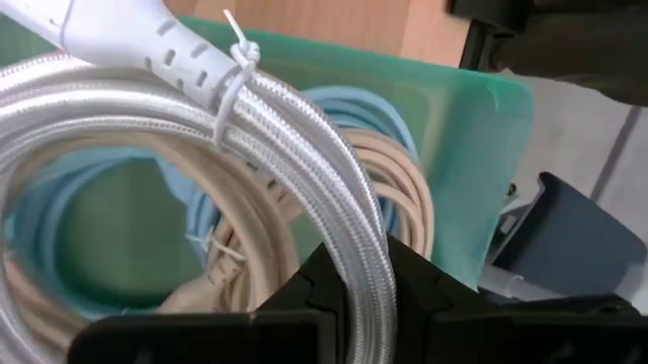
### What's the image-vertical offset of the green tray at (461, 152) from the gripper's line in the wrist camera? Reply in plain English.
That's 0.007 meters up, gripper frame.

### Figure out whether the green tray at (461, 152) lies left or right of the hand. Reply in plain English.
The green tray at (461, 152)? right.

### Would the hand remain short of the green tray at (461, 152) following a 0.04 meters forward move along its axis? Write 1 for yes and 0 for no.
1

